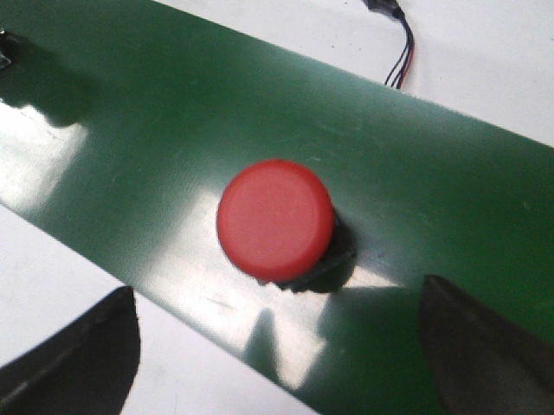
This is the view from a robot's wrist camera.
**Question:** Robot, how far are your fingertips from the red button? Use meters.
**Answer:** 0.028

